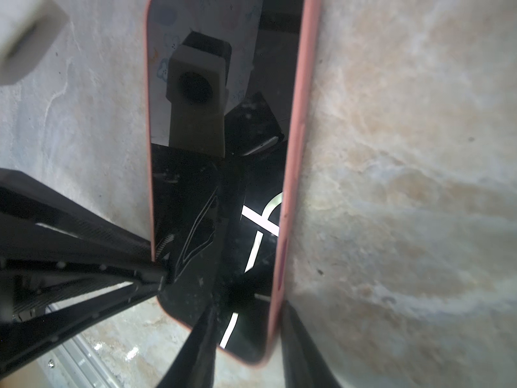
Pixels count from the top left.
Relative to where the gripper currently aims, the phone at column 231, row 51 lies zero centimetres to the left and ten centimetres up.
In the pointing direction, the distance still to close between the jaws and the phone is three centimetres.
